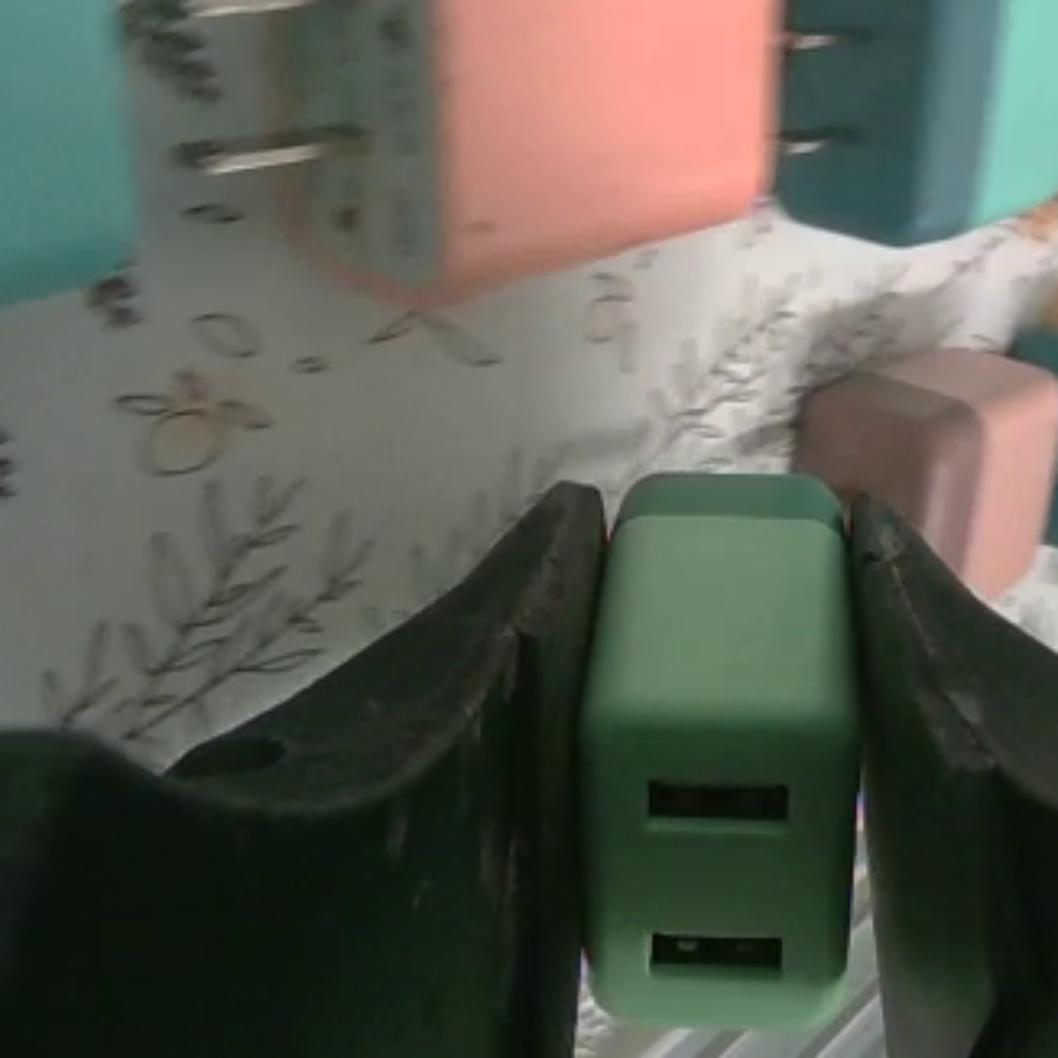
If someone looked at this image through the back of the sheet, on which side of the loose pink plug at (546, 43) would they see the green plug at (715, 838), left or right?
left
If the loose pink plug at (546, 43) were moved halfway toward the green plug at (715, 838), would it then be right of the green plug at (715, 838) in the camera's view?
no
